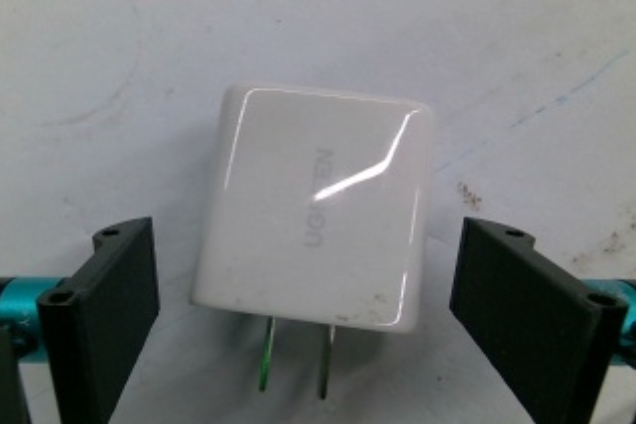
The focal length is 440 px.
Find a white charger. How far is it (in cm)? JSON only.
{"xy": [311, 254], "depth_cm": 8.4}
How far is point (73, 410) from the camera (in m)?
0.067
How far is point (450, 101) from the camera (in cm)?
12.0
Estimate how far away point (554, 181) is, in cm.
11.4
